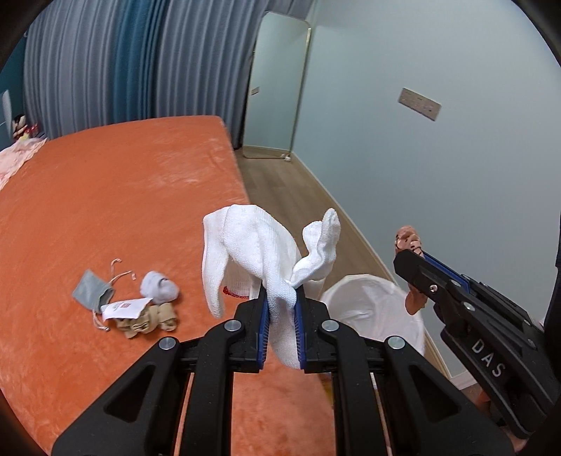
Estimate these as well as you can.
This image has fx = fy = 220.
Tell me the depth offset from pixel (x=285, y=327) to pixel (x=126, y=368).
12.3 centimetres
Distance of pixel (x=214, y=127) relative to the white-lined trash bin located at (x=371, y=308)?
111.6 centimetres
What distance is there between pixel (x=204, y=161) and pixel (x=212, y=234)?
70.3 centimetres
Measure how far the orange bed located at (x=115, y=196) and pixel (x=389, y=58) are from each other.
145.3 centimetres
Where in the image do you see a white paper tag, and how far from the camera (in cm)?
(x=125, y=308), 26.8 centimetres
